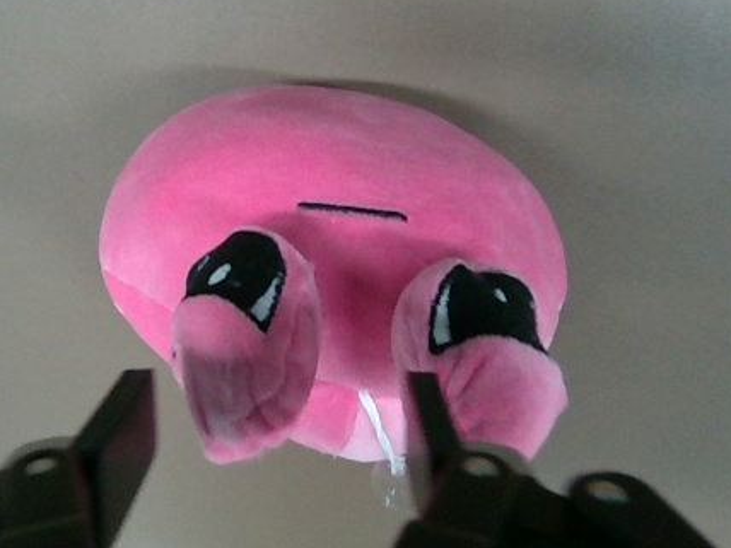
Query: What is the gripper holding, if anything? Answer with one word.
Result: Nothing
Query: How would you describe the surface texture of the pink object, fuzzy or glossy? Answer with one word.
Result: Fuzzy
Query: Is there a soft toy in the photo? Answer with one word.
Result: Yes
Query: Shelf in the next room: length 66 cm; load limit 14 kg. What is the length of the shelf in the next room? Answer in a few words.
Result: 66 cm
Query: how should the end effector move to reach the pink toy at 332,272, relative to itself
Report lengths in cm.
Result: 1.4 centimeters right, 3.1 centimeters up, 3.4 centimeters forward
